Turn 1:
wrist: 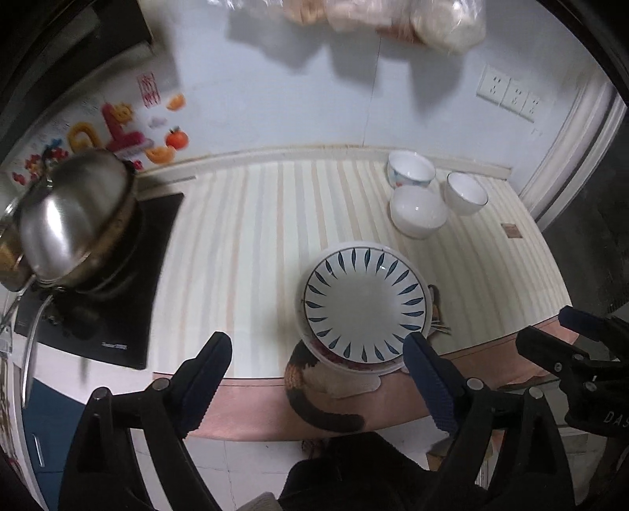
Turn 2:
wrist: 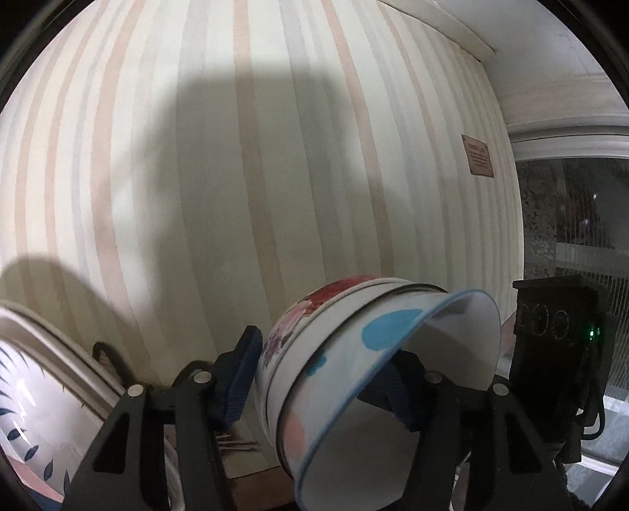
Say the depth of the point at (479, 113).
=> 228 mm
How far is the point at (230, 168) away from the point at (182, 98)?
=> 59 mm
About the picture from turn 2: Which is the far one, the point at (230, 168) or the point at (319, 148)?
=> the point at (319, 148)
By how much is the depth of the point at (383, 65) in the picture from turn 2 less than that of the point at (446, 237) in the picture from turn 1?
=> 296 mm
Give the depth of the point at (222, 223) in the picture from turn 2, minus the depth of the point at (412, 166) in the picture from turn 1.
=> -380 mm
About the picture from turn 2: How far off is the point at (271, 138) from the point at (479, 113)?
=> 311 mm
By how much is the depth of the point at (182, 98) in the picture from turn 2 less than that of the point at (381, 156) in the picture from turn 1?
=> 443 mm
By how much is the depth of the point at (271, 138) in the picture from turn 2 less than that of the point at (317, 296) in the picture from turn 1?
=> 217 mm
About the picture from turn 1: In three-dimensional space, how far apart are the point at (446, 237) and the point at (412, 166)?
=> 189 mm
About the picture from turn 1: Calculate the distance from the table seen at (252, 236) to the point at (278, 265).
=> 82 mm
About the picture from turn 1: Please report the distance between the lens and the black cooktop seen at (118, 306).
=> 342 mm
